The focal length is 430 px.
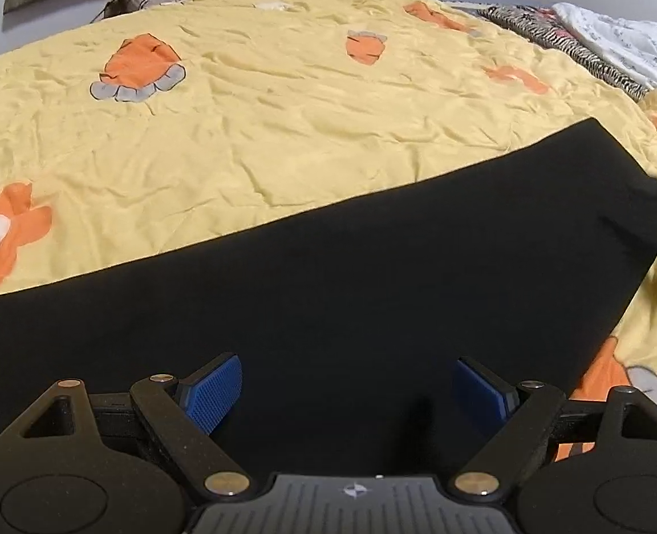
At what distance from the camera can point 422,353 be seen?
19.0cm

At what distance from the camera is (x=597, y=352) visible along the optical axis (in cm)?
19.8

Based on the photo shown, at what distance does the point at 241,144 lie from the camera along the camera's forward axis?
304 millimetres

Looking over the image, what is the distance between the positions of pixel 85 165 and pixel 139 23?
1.296ft

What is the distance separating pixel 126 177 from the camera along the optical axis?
27.2cm

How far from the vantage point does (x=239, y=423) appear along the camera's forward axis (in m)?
0.16

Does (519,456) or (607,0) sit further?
(607,0)

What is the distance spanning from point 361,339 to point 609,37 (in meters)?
1.05

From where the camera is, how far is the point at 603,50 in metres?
0.69

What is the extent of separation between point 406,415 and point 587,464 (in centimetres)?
11.1

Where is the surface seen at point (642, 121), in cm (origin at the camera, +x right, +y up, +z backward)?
(44.0, 20.7, -45.6)

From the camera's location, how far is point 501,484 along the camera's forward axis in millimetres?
59

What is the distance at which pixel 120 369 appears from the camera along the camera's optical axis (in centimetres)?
17.4

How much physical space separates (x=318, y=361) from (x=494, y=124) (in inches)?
11.56

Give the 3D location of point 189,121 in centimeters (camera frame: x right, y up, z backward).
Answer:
(-11.5, 11.8, -32.3)

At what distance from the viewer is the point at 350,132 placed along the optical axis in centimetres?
32.3

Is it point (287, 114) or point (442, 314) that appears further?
point (287, 114)

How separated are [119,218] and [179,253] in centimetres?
6.1

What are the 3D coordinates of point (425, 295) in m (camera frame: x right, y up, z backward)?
(0.049, -0.014, -0.213)

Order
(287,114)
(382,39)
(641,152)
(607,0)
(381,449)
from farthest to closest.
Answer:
(607,0) > (382,39) > (641,152) > (287,114) > (381,449)

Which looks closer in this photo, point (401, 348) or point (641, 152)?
point (401, 348)

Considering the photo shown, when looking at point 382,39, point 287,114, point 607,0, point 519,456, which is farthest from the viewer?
point 607,0

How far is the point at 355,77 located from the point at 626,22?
101.5 cm
